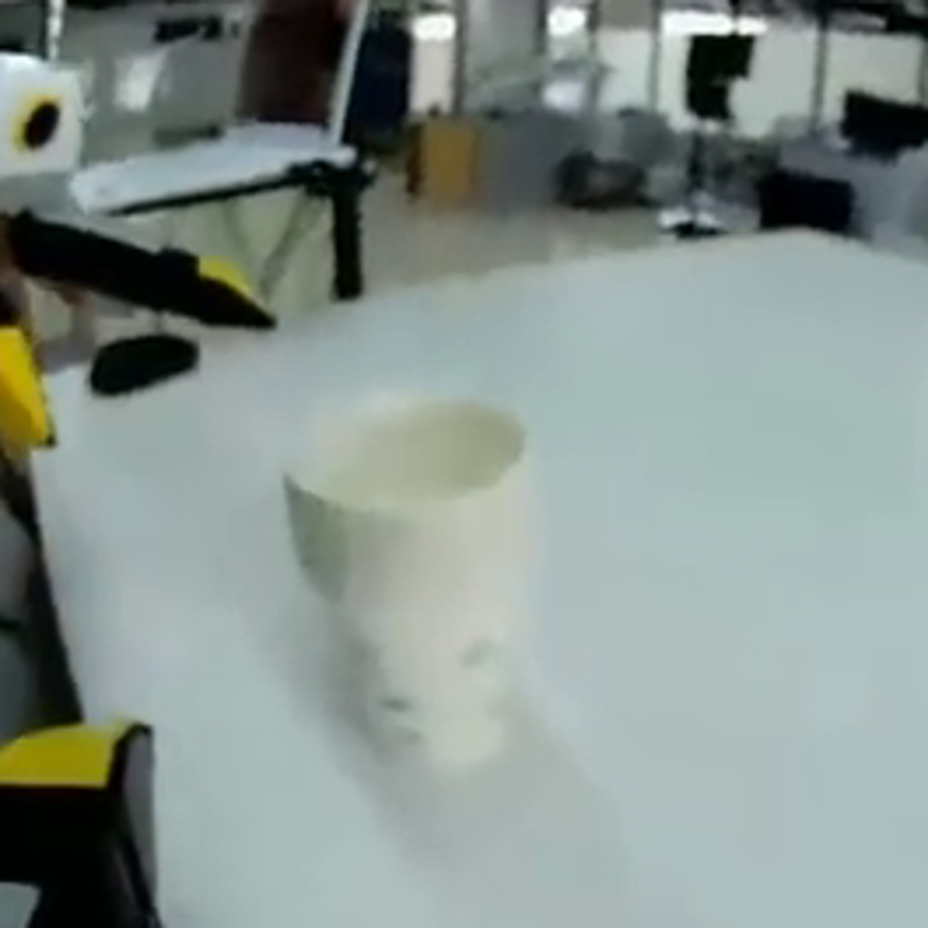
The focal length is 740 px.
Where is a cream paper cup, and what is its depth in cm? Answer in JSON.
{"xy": [411, 562], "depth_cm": 18.6}
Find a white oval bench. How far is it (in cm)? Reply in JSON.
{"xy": [887, 614], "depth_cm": 31.4}
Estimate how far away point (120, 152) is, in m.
5.032
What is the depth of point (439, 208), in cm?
558.8
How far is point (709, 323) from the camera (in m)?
0.710
